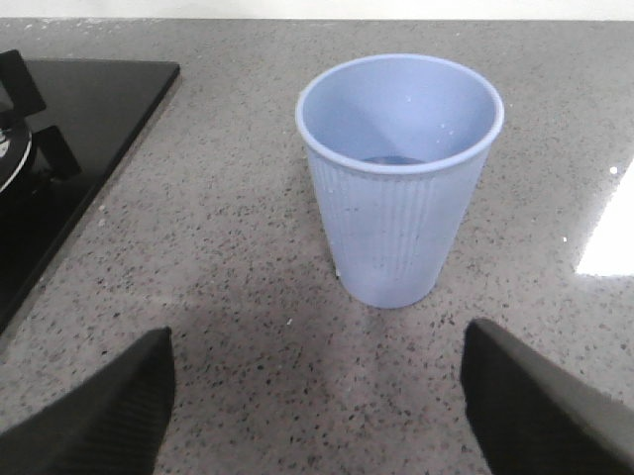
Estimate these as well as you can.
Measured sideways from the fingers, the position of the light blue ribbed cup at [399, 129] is 4 cm to the right.
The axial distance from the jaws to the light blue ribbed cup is 14 cm.
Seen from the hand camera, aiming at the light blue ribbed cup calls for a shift up.
